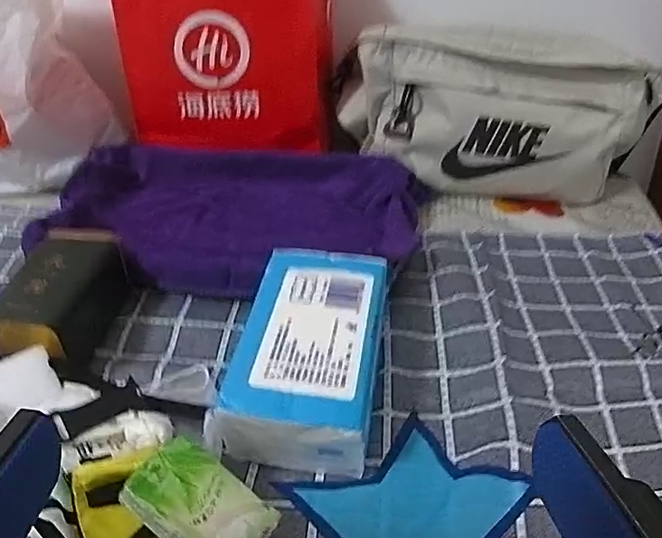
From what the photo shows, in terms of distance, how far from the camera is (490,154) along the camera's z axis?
22.48 inches

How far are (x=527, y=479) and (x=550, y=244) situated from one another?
284mm

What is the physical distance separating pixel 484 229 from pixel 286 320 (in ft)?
0.910

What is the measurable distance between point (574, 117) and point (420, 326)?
30.4 centimetres

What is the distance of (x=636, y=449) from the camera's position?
1.109ft

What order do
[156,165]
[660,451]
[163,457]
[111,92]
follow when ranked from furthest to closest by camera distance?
[111,92]
[156,165]
[660,451]
[163,457]

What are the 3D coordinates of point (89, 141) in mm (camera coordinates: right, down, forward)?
(-287, -152, 607)

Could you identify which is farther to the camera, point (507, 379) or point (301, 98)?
point (301, 98)

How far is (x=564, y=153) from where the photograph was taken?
0.563 meters

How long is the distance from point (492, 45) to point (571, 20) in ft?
0.543

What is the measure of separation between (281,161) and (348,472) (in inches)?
14.96

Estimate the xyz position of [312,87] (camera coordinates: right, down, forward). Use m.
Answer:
(-0.019, -0.196, 0.579)

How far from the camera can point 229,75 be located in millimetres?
575

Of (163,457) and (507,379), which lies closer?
(163,457)

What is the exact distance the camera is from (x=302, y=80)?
0.575 metres

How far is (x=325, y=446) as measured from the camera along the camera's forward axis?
31.9 cm

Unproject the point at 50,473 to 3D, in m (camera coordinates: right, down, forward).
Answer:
(-0.056, 0.041, 0.096)

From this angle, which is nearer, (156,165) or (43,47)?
(43,47)

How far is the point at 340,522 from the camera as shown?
308 mm

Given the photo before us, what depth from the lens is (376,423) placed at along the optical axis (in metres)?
0.371

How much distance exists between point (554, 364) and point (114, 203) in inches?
18.68

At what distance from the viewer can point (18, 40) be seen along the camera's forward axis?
1.599ft

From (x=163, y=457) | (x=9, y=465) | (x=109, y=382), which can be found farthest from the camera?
(x=109, y=382)
